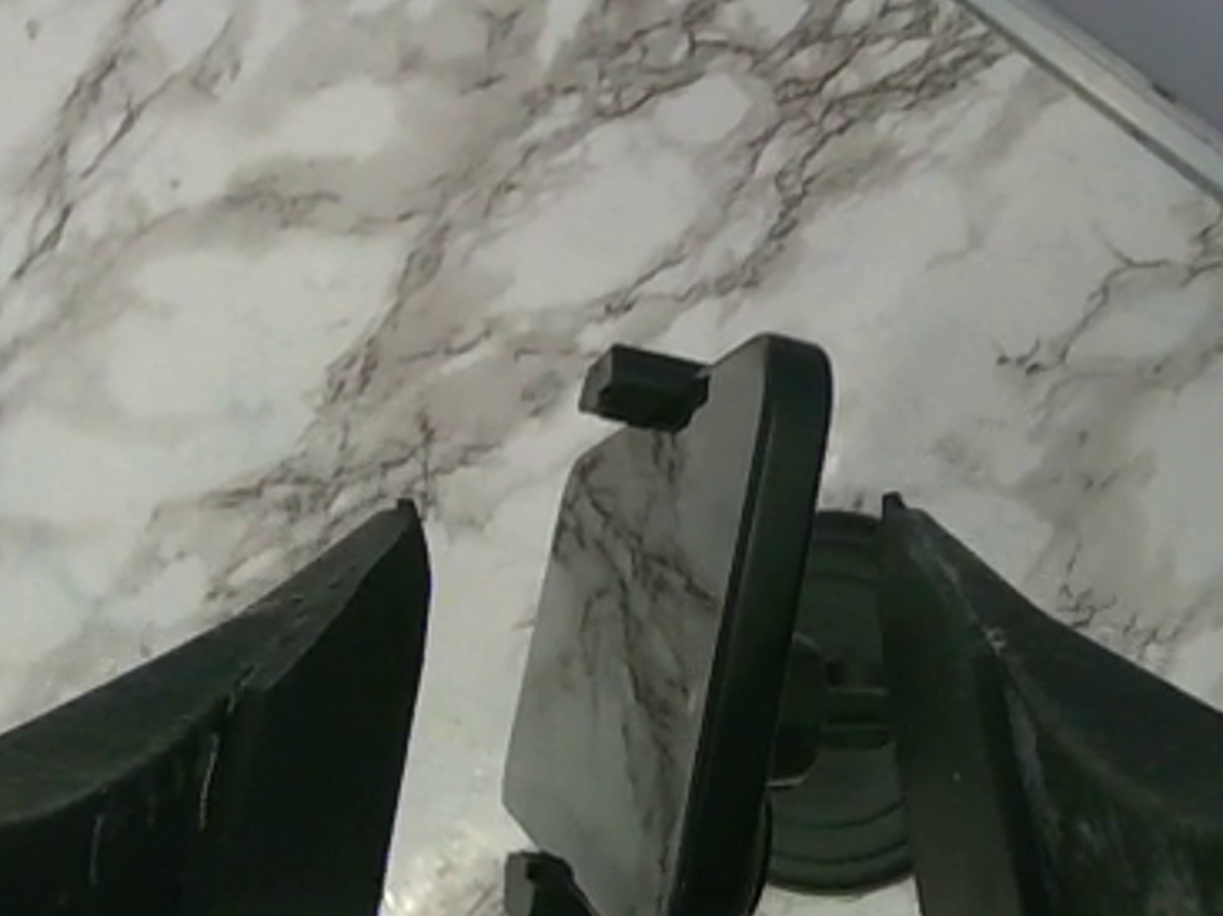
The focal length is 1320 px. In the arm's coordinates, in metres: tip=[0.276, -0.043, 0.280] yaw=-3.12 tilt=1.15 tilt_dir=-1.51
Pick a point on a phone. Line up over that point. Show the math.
Phone: at (669, 666)
Where the gripper would land: (662, 559)
Gap right in the picture: about 0.001 m
Gap up in the picture: about -0.013 m
Picture right, in the arm's axes = (cos(yaw), sin(yaw)) = (cos(-3.12), sin(-3.12)) = (-1.000, -0.022)
Picture up, in the arm's axes = (-sin(yaw), cos(yaw)) = (0.022, -1.000)
Move = gap right * picture right + gap up * picture up = 0.001 * (-1.000, -0.022) + (-0.013) * (0.022, -1.000) = (-0.001, 0.013) m
New position = tip + move = (0.276, -0.043) + (-0.001, 0.013) = (0.275, -0.030) m
Length of the move = sqrt((-0.001)^2 + 0.013^2) = 0.013 m
Already lined up (within 0.02 m)? 0.013 < 0.02, so yes
